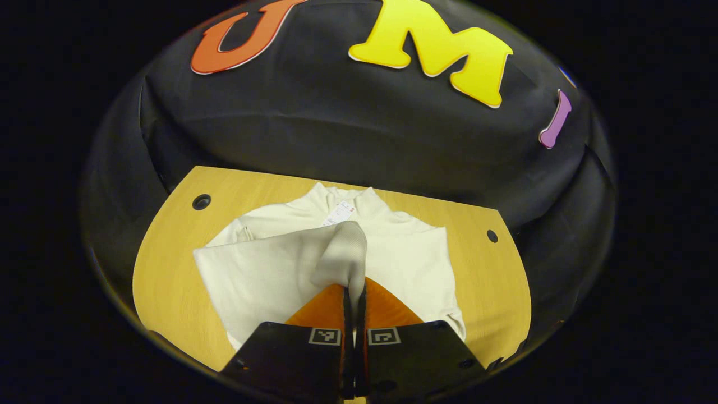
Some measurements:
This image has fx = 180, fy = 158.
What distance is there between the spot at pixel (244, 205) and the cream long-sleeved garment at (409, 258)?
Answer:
39.4 centimetres
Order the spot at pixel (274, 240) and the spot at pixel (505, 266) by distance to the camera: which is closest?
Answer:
the spot at pixel (274, 240)
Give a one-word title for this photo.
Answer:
Folding
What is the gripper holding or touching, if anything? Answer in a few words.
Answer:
Part of a cream garment
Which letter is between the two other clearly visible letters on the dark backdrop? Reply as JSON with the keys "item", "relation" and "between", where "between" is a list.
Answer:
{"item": "yellow M", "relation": "between", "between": ["orange U", "purple I"]}
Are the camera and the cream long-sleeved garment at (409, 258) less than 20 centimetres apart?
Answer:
no
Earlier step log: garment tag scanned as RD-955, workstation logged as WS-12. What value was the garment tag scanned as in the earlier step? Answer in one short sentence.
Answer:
The garment tag was scanned as RD-955.
